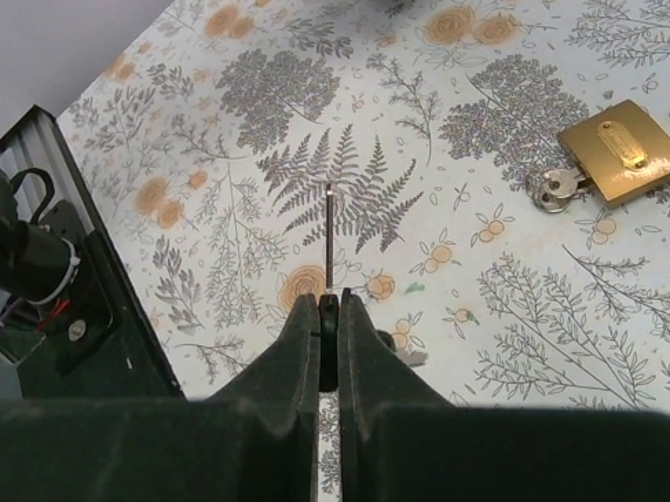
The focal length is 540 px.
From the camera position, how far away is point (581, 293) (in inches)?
11.36

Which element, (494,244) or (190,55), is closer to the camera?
(494,244)

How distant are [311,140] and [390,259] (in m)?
0.136

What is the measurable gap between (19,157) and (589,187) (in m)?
0.658

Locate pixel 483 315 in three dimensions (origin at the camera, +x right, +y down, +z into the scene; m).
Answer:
(0.085, 0.037, 0.309)

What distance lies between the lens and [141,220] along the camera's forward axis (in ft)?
1.627

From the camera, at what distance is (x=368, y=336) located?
0.111m

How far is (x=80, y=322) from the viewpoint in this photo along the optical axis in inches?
18.25

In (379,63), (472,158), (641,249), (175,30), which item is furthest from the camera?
(175,30)

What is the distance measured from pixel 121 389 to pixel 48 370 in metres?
0.096

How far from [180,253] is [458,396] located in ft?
0.858

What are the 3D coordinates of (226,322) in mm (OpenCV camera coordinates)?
(-79, 52, 396)

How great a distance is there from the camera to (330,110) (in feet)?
1.444

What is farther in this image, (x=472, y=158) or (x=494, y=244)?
(x=472, y=158)

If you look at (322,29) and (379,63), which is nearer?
(379,63)

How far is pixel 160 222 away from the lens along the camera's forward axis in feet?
1.581

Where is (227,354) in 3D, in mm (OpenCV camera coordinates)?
(-76, 73, 384)

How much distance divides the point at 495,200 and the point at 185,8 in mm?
484

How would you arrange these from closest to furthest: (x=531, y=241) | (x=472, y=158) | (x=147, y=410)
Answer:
(x=147, y=410) → (x=531, y=241) → (x=472, y=158)

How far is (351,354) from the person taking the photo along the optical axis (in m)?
0.100

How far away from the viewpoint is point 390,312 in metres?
0.337

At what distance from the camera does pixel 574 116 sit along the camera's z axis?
0.335 m

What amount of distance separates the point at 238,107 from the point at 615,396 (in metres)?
0.387
